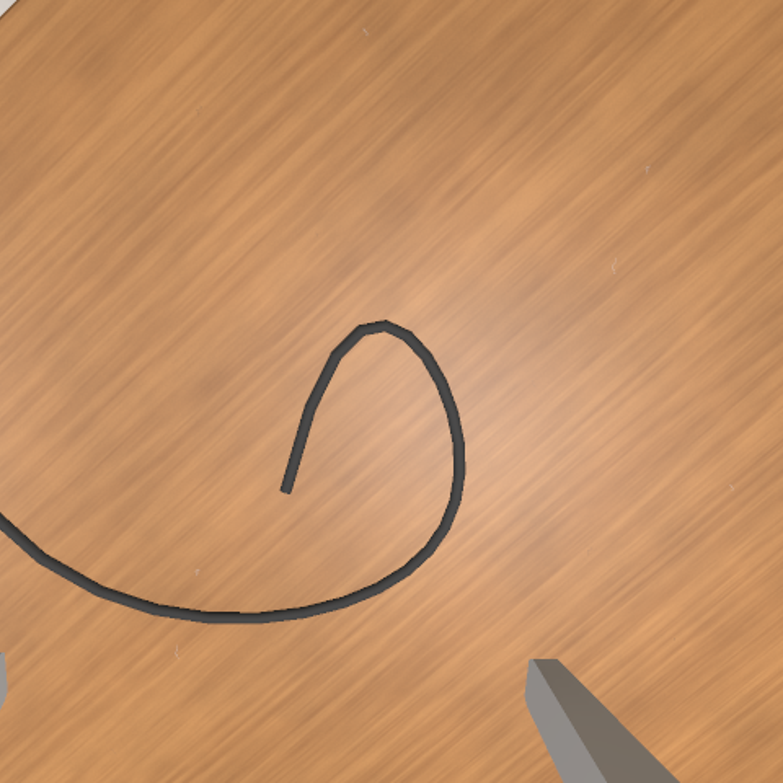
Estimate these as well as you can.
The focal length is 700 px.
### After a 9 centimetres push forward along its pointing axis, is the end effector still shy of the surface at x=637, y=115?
Yes.

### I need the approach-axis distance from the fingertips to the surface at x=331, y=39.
21.0 centimetres.

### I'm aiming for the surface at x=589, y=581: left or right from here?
Right.

